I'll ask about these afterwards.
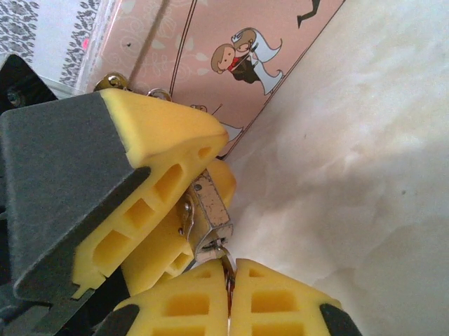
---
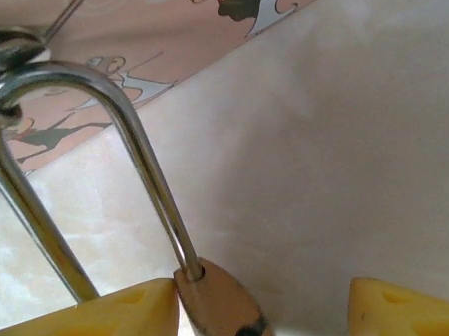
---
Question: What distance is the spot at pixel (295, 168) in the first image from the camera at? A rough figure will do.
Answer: Relative to the camera, the spot at pixel (295, 168) in the first image sits at a depth of 126mm.

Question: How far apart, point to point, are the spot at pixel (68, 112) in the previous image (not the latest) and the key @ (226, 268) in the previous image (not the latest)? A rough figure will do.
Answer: The spot at pixel (68, 112) in the previous image (not the latest) and the key @ (226, 268) in the previous image (not the latest) sit about 67mm from each other.

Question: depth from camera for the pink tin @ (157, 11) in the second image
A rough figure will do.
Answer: The pink tin @ (157, 11) in the second image lies at roughly 68mm from the camera.

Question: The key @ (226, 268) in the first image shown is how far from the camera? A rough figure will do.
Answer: Relative to the camera, the key @ (226, 268) in the first image shown sits at a depth of 83mm.

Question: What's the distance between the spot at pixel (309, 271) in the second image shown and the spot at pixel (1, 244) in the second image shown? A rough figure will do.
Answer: The Euclidean distance from the spot at pixel (309, 271) in the second image shown to the spot at pixel (1, 244) in the second image shown measures 102mm.

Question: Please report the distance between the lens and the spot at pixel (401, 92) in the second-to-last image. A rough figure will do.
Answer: The camera sees the spot at pixel (401, 92) in the second-to-last image at a depth of 94mm.

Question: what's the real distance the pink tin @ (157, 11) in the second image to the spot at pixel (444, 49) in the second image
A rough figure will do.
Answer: As the crow flies, the pink tin @ (157, 11) in the second image to the spot at pixel (444, 49) in the second image is 65mm.

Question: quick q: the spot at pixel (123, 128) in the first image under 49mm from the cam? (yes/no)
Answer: no

